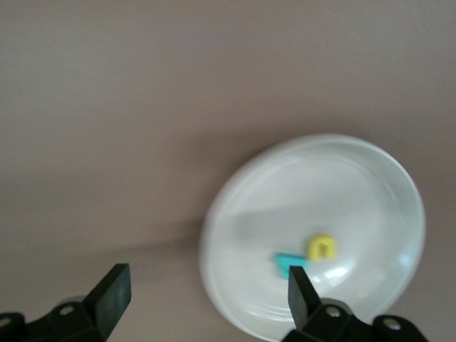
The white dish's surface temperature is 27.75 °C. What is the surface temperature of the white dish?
27.75 °C
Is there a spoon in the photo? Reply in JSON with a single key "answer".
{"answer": "no"}
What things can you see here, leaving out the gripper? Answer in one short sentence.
There is a white plate with a small yellow piece and a small blue piece on it, resting on a plain surface.
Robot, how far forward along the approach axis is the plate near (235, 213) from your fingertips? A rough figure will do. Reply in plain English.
Depth-wise, along the approach, the plate near (235, 213) lies in front of the fingers by 0.07 m.
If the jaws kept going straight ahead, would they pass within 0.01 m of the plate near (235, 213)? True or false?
False.
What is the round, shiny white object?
It is a plate or shallow dish.
